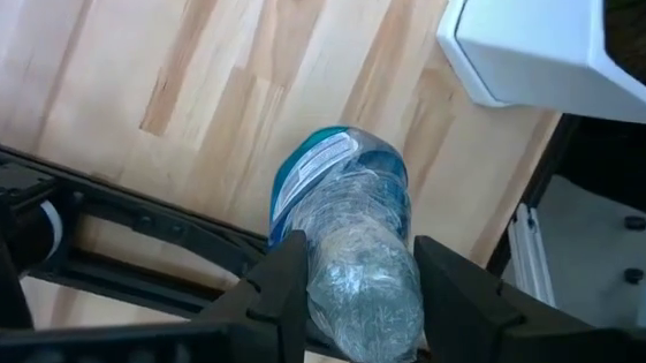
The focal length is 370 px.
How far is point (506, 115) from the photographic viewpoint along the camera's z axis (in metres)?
0.320

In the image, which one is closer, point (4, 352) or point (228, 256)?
point (4, 352)

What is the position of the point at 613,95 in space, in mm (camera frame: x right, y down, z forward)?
(147, -44, 184)

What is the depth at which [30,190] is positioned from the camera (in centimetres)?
22.7

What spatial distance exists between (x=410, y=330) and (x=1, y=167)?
26.3cm

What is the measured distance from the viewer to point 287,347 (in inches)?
2.78

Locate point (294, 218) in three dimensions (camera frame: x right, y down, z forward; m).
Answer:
(-0.011, 0.014, 0.139)

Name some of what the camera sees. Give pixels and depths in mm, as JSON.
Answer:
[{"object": "blue bottle", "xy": [347, 246], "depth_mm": 97}]

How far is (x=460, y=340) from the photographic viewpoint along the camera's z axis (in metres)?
0.074

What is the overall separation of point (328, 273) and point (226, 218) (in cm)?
21.5

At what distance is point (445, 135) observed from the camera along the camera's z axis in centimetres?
31.3

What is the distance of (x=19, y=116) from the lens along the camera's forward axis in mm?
251

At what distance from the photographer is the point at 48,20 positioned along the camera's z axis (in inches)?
9.57

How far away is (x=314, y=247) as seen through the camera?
105 millimetres

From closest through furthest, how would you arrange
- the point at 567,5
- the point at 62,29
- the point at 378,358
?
the point at 378,358, the point at 567,5, the point at 62,29

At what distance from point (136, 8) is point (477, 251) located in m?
0.336

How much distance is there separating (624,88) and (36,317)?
404 mm

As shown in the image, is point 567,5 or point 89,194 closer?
point 567,5
